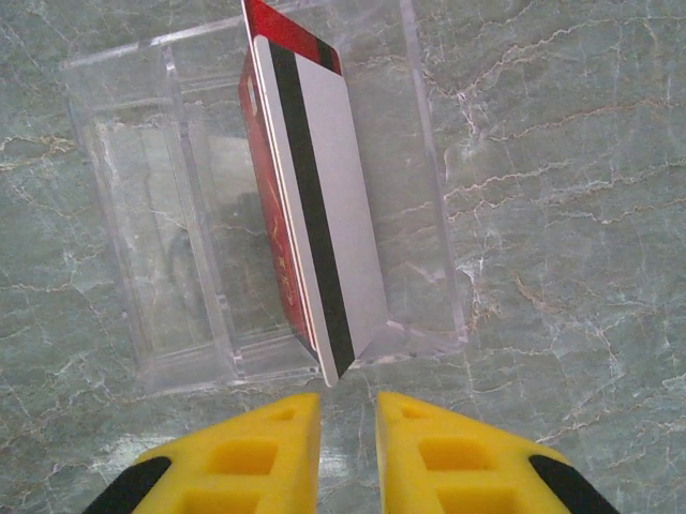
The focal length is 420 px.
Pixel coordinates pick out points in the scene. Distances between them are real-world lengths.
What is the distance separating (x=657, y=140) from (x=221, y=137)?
0.623 ft

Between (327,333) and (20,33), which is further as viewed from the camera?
(20,33)

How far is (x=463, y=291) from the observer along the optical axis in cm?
18.4

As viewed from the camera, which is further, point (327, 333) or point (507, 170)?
point (507, 170)

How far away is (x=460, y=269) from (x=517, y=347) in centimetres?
4.6

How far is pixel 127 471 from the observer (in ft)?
0.201

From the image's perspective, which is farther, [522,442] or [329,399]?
[329,399]

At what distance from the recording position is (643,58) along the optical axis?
18.1 cm

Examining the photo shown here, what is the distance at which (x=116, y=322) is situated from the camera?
17.2 centimetres

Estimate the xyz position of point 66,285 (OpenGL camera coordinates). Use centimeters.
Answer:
(-11.4, -1.3, -16.9)

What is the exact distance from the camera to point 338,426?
7.31 inches

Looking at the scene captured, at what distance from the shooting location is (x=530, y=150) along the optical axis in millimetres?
180

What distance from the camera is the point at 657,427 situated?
7.89 inches

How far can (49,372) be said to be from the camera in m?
0.172

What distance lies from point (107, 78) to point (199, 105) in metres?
0.036

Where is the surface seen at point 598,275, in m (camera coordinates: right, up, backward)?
(0.114, -0.010, -0.189)

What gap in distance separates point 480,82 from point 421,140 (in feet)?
0.115

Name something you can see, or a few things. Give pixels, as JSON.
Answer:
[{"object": "clear rack", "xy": [161, 214]}, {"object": "credit cards", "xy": [312, 203]}]
